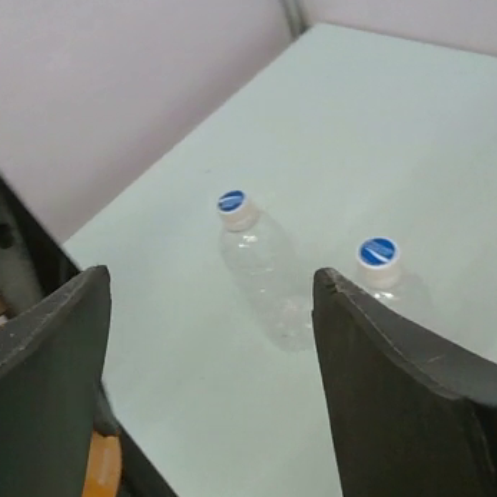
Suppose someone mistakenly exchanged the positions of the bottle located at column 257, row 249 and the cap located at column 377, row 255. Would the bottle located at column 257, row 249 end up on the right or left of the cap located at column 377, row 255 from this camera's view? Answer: right
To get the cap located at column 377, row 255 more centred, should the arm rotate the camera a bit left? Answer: no
